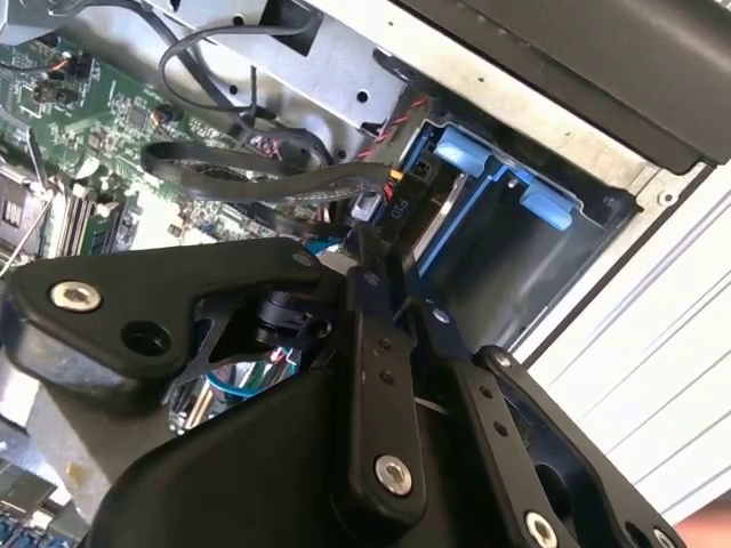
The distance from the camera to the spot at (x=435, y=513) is 7.0 cm.
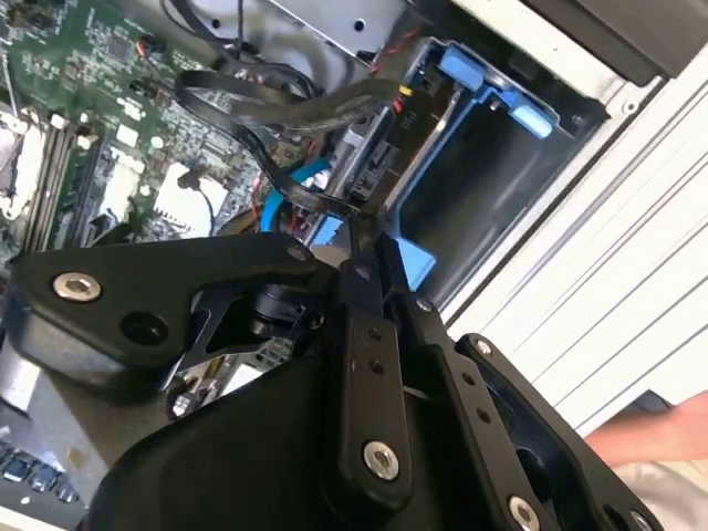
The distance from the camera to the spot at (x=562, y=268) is 35.8 cm.
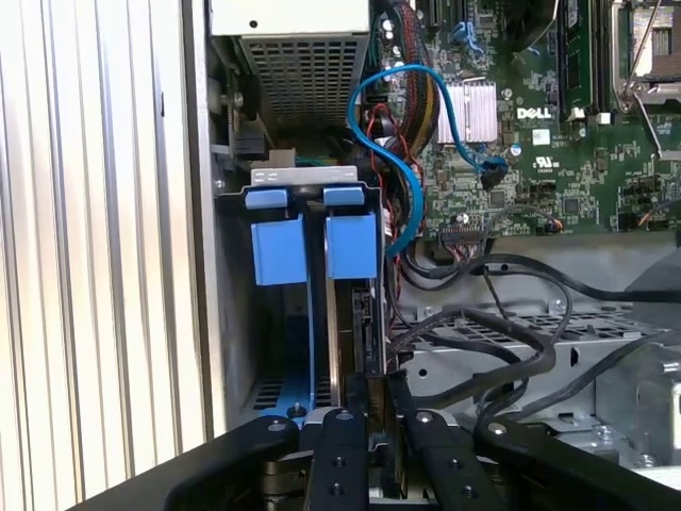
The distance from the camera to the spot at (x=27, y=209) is 31.3 cm.
